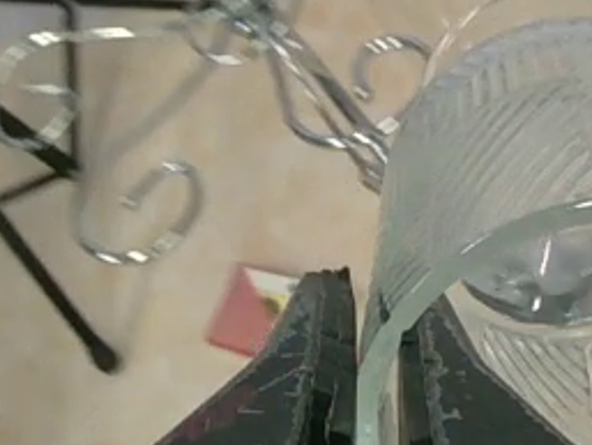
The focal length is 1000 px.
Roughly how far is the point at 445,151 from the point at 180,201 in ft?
2.366

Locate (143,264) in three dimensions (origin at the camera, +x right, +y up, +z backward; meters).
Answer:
(-0.122, -0.033, -0.842)

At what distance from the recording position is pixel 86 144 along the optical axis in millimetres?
953

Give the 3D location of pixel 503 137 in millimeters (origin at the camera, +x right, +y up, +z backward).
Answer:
(29, 12, -138)

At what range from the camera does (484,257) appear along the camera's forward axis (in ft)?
0.404

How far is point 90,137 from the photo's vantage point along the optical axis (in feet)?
3.135

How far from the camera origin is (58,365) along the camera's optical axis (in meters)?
0.842

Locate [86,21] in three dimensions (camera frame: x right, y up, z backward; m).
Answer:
(-0.214, 0.209, -1.050)

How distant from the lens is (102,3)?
86.3 centimetres

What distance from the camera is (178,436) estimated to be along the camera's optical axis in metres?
0.090

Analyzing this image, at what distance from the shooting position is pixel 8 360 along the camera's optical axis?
2.865 ft

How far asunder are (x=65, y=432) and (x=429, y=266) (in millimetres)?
724

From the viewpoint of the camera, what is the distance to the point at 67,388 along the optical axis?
0.823m

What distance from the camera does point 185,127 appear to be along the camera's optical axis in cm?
89.6
